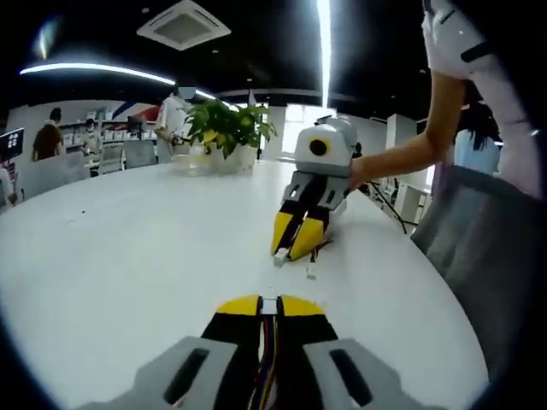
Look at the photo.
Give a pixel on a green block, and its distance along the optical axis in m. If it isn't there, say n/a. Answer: n/a
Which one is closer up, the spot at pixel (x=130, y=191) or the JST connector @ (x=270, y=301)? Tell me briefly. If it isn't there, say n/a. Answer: The JST connector @ (x=270, y=301) is in front.
